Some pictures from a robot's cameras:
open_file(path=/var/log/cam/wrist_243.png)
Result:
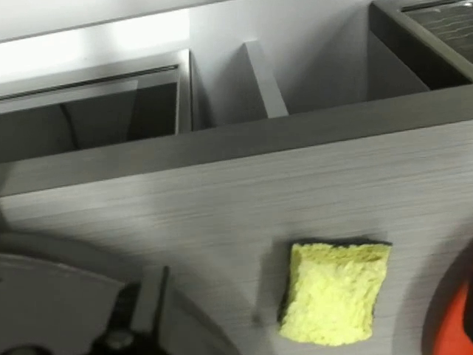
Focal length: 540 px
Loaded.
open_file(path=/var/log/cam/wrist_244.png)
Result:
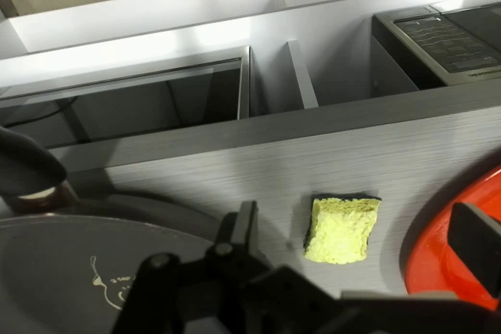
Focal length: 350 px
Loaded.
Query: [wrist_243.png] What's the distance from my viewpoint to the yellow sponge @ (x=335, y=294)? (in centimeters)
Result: ~29.3 cm
